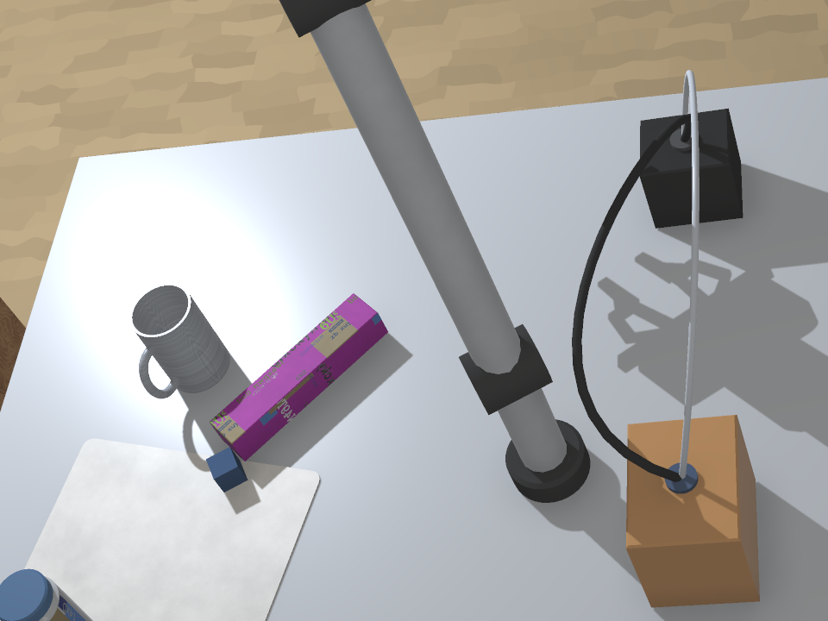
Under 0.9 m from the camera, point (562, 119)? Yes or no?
no
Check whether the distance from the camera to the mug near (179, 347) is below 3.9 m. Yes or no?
yes
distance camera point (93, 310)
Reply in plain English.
It's about 2.00 m away.
